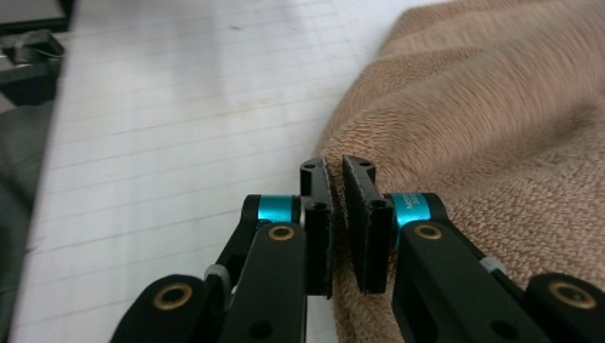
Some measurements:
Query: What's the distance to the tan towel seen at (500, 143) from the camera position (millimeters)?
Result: 184 millimeters.
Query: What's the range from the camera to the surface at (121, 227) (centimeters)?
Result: 19.0 centimeters.
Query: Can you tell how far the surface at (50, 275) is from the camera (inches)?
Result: 6.9 inches.
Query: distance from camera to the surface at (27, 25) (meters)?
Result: 1.109 meters.
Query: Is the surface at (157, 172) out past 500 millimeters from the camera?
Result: No.
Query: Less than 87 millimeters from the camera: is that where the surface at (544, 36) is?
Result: No.
